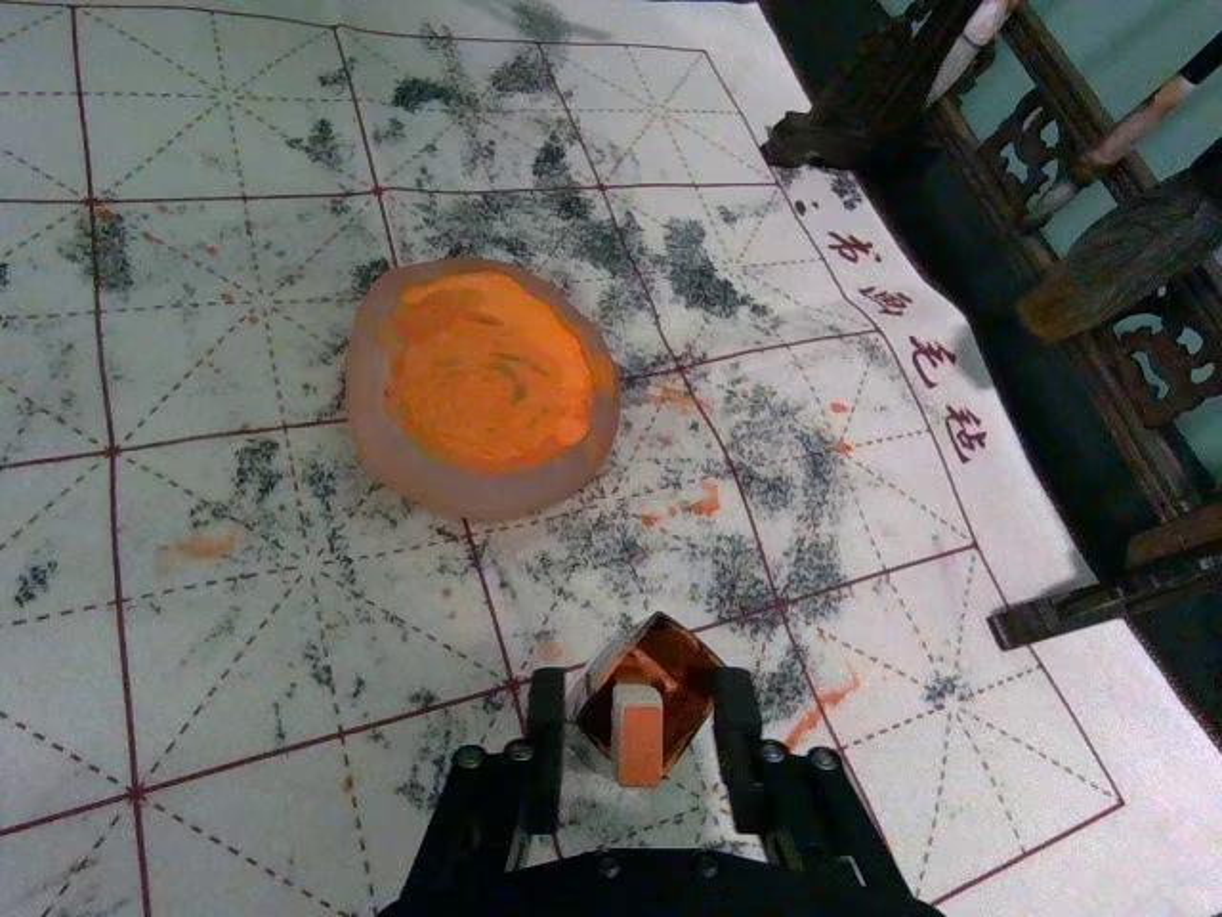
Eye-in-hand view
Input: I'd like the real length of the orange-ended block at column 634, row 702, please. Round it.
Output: roughly 2 centimeters
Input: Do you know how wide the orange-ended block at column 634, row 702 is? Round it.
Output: roughly 1 centimeter
